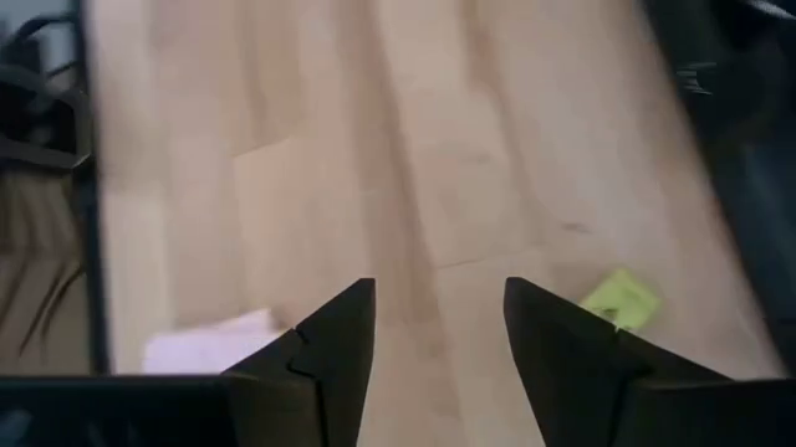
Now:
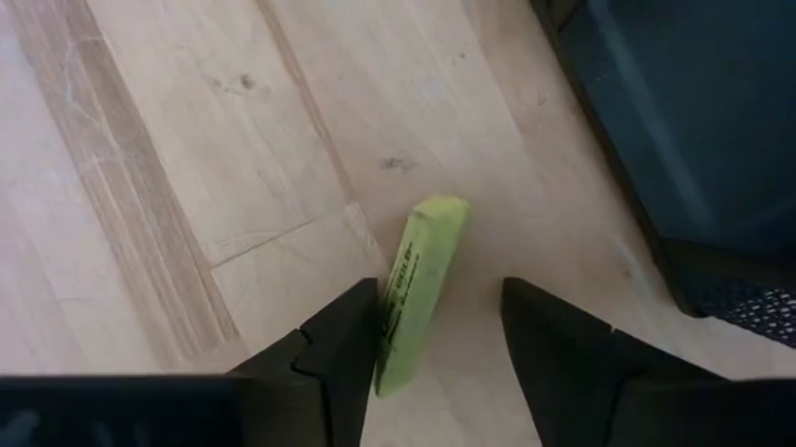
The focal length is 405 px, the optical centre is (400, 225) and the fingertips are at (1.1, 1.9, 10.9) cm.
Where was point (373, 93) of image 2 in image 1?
[572, 184]
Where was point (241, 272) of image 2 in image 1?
[453, 275]
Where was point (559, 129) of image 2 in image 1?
[701, 229]
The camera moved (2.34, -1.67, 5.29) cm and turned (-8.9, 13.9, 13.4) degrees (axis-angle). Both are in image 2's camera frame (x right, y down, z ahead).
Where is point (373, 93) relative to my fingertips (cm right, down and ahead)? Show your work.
In image 1: (572, 184)
Lens distortion: small
With the camera's turn undone = (572, 184) rotated by (8.9, -13.9, -13.4) degrees = (449, 97)
Disparity in x = 449 - 373 = 76 px
Pixels from centre = 449 - 400 = 49 px
Depth = (focal length * move right - pixels from centre * move ahead) / disparity = (405 * 2.34 - 49 * 5.29) / 76 = (947.7 - 259.21) / 76 = 688.49 / 76 = 9.1 cm
Right of the camera = (x - centre x) * depth / focal length = (373 - 400) * 9.1 / 405 = -0.6 cm
Down from the camera = (y - centre y) * depth / focal length = (93 - 225) * 9.1 / 405 = -3.0 cm
From the fingertips = (right, down, depth) - fingertips = (-0.6, -3.0, 9.1) - (1.1, 1.9, 10.9) = (-1.7, -4.9, -1.8) cm
Between the fingers? no
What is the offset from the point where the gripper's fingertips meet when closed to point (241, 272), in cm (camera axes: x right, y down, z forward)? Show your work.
In image 1: (453, 275)
Lens distortion: small
With the camera's turn undone = (453, 275) rotated by (8.9, -13.9, -13.4) degrees = (358, 210)
Disparity in x = 358 - 241 = 117 px
Pixels from centre = 358 - 400 = -42 px
Depth = (focal length * move right - pixels from centre * move ahead) / disparity = (405 * 2.34 - (-42) * 5.29) / 117 = (947.7 - (-222.18)) / 117 = 1169.88 / 117 = 10.0 cm
Right of the camera = (x - centre x) * depth / focal length = (241 - 400) * 10.0 / 405 = -3.9 cm
Down from the camera = (y - centre y) * depth / focal length = (272 - 225) * 10.0 / 405 = 1.2 cm
From the fingertips = (right, down, depth) - fingertips = (-3.9, 1.2, 10.0) - (1.1, 1.9, 10.9) = (-5.0, -0.7, -0.9) cm
Between the fingers? maybe
